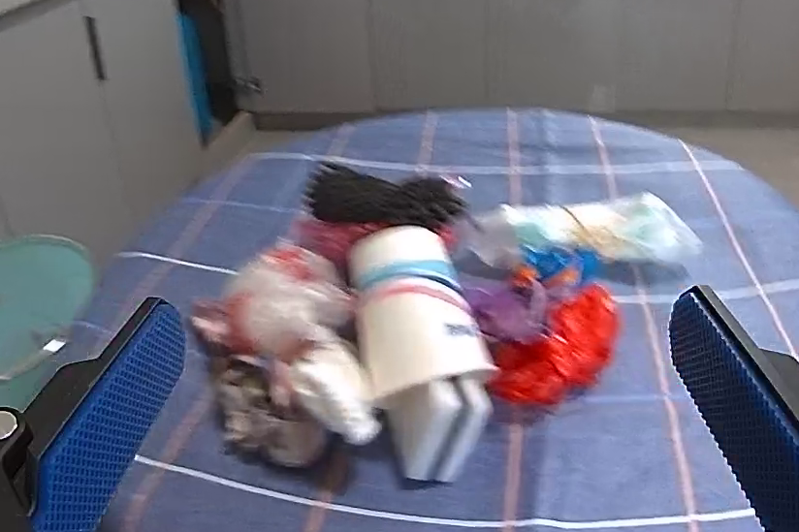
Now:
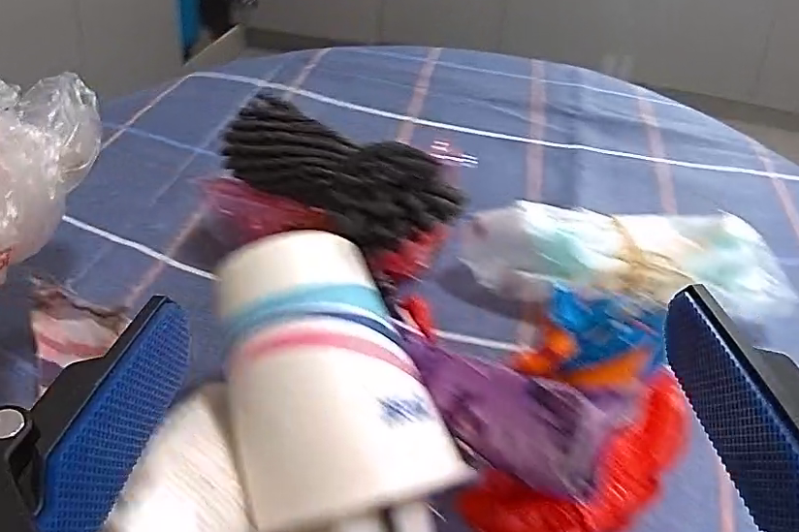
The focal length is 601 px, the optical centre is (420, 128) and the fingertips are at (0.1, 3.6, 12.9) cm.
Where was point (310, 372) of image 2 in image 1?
[406, 308]
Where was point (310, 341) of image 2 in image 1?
[406, 291]
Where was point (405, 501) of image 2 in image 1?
[464, 375]
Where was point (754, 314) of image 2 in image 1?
[669, 256]
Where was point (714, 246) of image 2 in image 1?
[636, 216]
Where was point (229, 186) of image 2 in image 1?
[314, 224]
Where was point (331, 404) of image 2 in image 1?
[417, 325]
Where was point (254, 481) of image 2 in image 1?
[374, 367]
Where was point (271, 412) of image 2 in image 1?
[383, 329]
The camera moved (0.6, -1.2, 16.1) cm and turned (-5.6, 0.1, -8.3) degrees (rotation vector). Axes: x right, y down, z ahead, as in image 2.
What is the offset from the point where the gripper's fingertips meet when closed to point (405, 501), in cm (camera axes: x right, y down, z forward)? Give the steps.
Same point in image 1: (464, 375)
Lens distortion: too large to triangulate
Depth by eye ≈ 13.1 cm
Right of the camera ≈ -0.4 cm
Down from the camera ≈ 9.5 cm
From the fingertips = (right, down, depth) − fingertips = (-0.4, 9.5, 13.1) − (0.1, 3.6, 12.9) = (-0.5, 5.9, 0.2) cm
Would closing now pinch that exact spot? no
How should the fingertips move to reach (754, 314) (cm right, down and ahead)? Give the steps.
Same point in image 1: (669, 256)
Lens distortion: too large to triangulate
Depth by eye ≈ 24.4 cm
Right of the camera ≈ 15.9 cm
Down from the camera ≈ 8.9 cm
From the fingertips = (right, down, depth) − fingertips = (15.9, 8.9, 24.4) − (0.1, 3.6, 12.9) = (15.8, 5.3, 11.5) cm
Would closing now pinch that exact spot? no
